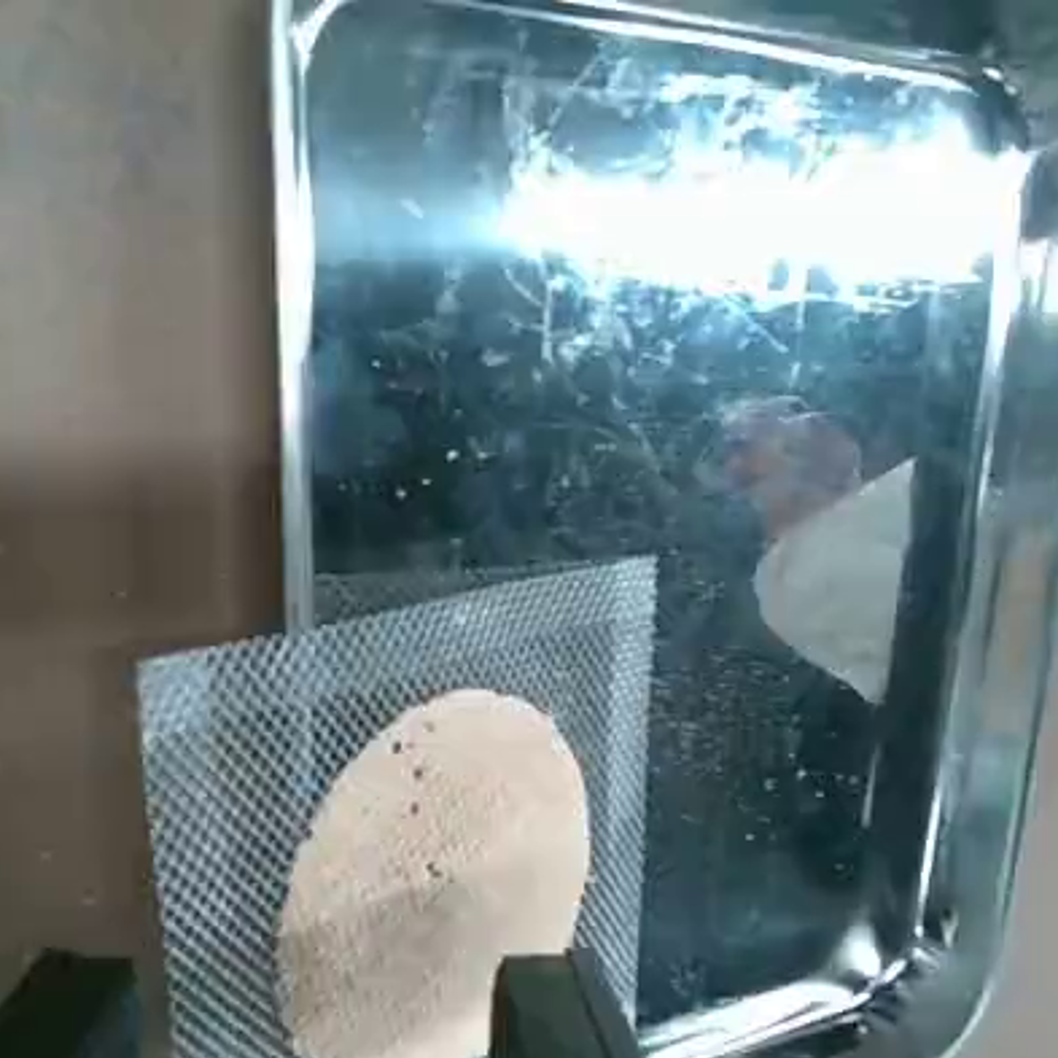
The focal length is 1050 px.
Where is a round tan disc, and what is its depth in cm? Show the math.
Pixel: (434, 892)
Edge pixels: (301, 1056), (557, 726)
Size in the image = √((557 − 301)² + (1056 − 726)²) = 418 px
True size ≈ 8.2 cm
Depth = focal length × true size ÷ size in the image = 1050 × 8.2 ÷ 418 = 20.6 cm
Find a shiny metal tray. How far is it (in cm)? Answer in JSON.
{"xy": [297, 405], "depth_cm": 18.1}
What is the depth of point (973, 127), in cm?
23.5
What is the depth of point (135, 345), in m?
0.171
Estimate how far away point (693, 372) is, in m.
0.219
